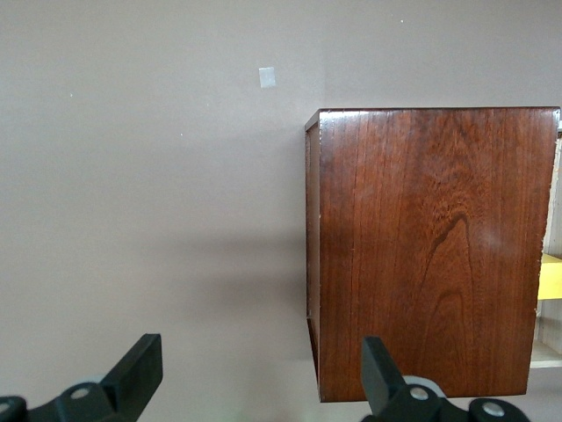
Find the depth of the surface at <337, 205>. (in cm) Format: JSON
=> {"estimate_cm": 36.6}
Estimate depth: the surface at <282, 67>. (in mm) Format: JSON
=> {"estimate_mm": 535}
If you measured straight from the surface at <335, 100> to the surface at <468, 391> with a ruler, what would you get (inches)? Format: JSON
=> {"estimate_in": 17.5}
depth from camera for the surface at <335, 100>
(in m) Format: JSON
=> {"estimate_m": 0.546}
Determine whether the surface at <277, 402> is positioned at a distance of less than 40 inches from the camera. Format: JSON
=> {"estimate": true}
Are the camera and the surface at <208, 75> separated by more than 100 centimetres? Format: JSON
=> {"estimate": false}
